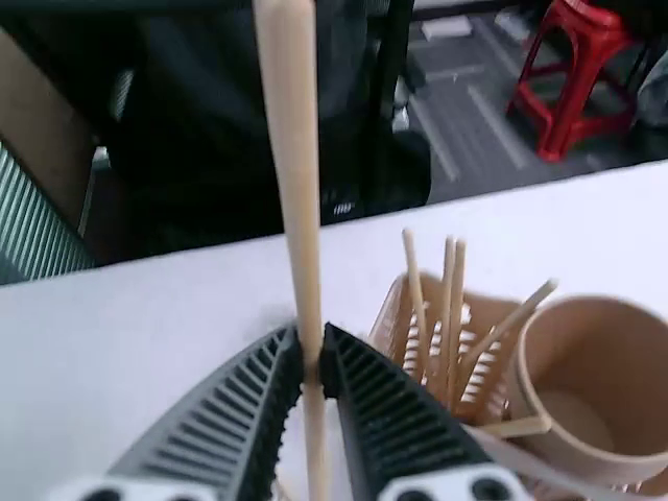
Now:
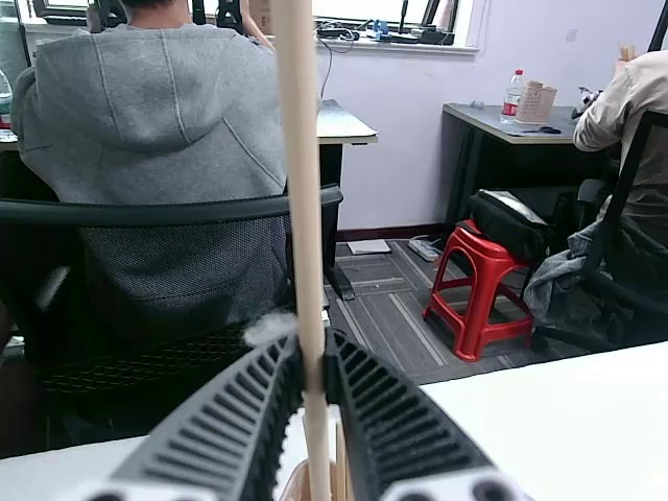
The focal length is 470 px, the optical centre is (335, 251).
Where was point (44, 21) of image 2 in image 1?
out of view
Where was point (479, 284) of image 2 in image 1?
[577, 69]
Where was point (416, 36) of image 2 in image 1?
out of view
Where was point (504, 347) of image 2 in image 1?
[595, 144]
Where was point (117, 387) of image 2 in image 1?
[201, 196]
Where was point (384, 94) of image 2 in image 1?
out of view
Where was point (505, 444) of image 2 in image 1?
[607, 254]
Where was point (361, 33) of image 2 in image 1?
out of view
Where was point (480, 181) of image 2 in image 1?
out of view
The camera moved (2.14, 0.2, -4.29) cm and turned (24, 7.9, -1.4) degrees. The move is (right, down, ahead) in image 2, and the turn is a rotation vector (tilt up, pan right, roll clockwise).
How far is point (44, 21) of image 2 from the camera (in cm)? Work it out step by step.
Match in image 1: out of view, so can't triangulate
Depth ≈ 176.0 cm
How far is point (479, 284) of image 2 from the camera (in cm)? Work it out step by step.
Match in image 1: (577, 69)
Lens distortion: small
Corrected for the turn = (577, 69) rotated by (-24, -7.9, 1.4) degrees = (489, 283)
Disparity in x = 489 - 479 = 10 px
Pixels from centre = 489 - 335 = 154 px
Depth = (focal length × move right - pixels from centre × move ahead) / disparity = (470 × 2.14 - 154 × (-4.29)) / 10 = (1005.8 - (-660.66)) / 10 = 1666.46 / 10 = 166.6 cm
